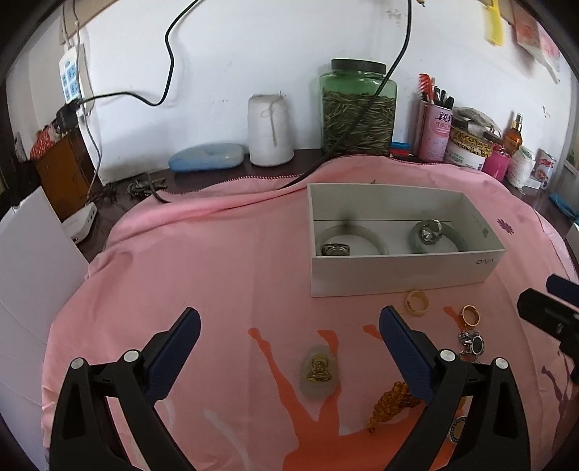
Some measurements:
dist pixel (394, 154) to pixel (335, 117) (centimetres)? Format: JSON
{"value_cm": 14.2}

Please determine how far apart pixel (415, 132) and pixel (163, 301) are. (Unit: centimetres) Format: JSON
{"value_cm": 47.4}

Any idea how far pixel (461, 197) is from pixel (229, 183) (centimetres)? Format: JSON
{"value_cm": 28.8}

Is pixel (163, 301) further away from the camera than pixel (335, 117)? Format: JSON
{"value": false}

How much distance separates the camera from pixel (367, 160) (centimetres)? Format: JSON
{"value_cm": 28.9}

